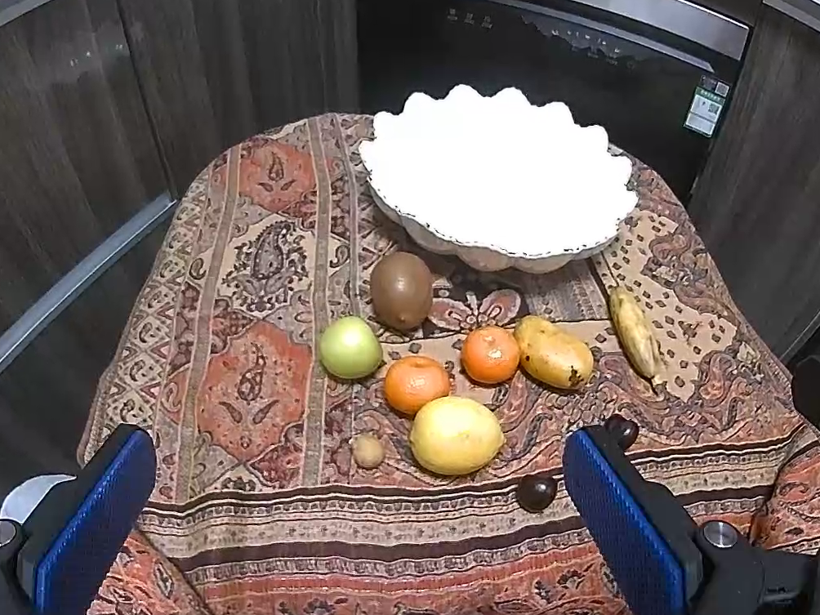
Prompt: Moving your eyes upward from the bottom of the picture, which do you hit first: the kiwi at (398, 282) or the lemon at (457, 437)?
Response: the lemon

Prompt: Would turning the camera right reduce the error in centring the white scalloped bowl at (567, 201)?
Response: yes

